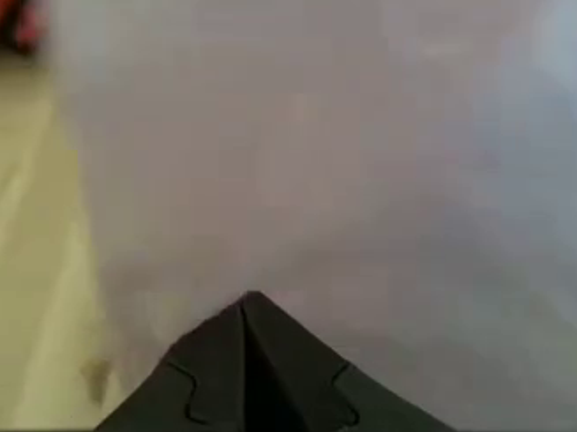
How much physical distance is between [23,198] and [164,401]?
34.5 cm

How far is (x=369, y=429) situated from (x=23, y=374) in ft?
1.000

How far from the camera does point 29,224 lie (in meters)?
0.356

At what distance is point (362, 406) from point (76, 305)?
31.1 cm

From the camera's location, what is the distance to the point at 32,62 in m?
0.421

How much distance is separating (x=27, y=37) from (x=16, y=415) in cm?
25.8

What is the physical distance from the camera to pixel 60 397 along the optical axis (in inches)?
12.22

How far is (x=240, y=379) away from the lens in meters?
0.070

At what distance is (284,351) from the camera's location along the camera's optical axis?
0.259 ft

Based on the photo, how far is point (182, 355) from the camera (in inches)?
2.89

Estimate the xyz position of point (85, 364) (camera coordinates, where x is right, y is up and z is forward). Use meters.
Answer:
(-0.120, -0.088, 0.325)

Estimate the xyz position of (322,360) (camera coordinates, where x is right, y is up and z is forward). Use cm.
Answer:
(0.4, -1.9, 7.6)

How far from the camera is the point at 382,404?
0.066 m

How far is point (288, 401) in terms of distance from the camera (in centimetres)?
7.0

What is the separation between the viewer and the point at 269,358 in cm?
7.8

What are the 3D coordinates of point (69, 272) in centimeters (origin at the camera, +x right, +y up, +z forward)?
(-14.0, -3.6, 34.9)

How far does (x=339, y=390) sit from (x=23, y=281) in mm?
318
